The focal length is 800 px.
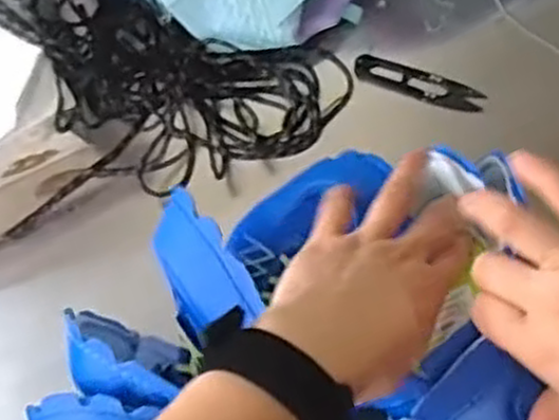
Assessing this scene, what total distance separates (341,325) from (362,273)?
37 mm

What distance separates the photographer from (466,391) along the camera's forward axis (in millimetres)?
385

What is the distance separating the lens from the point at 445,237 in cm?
41.7

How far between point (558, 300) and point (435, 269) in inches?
3.68

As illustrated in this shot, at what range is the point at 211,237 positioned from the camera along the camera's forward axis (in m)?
0.416

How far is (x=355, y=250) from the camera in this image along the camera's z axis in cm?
39.7

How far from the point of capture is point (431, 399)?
1.302ft

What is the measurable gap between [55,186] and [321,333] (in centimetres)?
35.7

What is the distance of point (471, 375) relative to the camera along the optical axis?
376 millimetres

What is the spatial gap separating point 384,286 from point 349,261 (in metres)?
0.023

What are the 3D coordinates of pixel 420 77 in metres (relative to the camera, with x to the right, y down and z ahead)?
(0.109, -0.102, 0.602)

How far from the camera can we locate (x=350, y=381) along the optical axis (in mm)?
328

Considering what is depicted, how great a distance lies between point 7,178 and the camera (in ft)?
2.013

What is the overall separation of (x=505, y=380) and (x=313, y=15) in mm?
337

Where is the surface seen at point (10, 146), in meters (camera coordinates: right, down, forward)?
(-0.171, -0.043, 0.554)

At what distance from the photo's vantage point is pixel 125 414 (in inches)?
16.77

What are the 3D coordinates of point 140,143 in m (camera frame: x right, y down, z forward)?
(-0.104, -0.053, 0.641)
